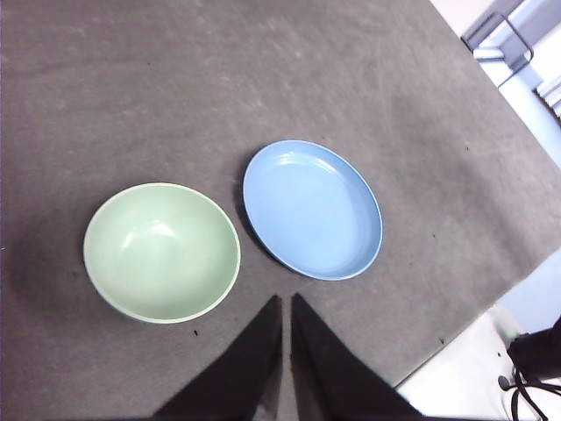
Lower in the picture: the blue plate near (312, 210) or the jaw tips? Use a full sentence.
The jaw tips are lower in the picture.
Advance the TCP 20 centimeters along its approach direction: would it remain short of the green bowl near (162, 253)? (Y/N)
Y
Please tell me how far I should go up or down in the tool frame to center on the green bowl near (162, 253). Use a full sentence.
The up/down offset of the green bowl near (162, 253) from the tool axis, in the tool frame, is 11.1 centimeters down.
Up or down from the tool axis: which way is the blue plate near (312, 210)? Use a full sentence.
In the tool frame, pointing straight at the blue plate near (312, 210) requires the gripper to move down.
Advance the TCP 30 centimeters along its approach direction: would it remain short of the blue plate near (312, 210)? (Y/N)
Y
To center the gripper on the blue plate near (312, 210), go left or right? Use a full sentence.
To bring the tool in line with the blue plate near (312, 210), nudge it right.
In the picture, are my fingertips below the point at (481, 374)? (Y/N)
N.
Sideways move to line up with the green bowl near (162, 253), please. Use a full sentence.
Seen from the wrist camera, the green bowl near (162, 253) is offset from the fingertips by 12.7 centimeters to the left.
